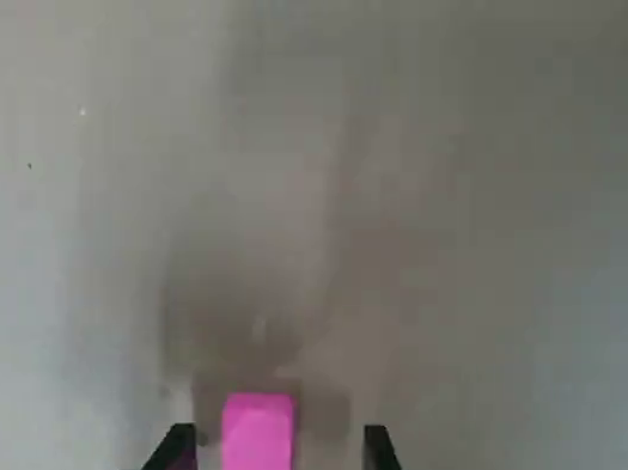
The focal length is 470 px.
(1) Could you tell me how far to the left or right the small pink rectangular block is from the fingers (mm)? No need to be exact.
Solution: left by 7
